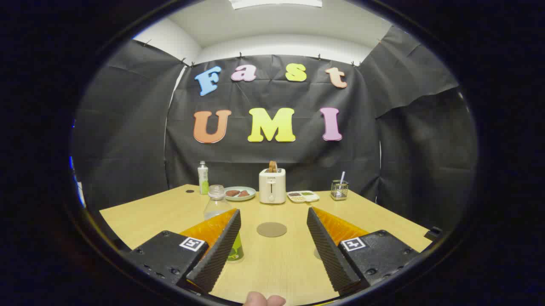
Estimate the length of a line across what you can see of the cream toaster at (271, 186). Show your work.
Actual size ≈ 12.2 cm
Edge pixels: (259, 186), (285, 186)
Size in pixels = 285 − 259 = 26 px
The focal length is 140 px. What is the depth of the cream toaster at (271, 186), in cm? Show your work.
Distance = focal length × actual size / size in pixels = 140 × 12.2 / 26 = 65.7 cm
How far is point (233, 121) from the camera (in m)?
0.963
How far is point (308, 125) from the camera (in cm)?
96.7
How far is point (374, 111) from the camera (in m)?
0.911
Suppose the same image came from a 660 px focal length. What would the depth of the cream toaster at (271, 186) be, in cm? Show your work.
Distance = focal length × actual size / size in pixels = 660 × 12.2 / 26 = 309.7 cm
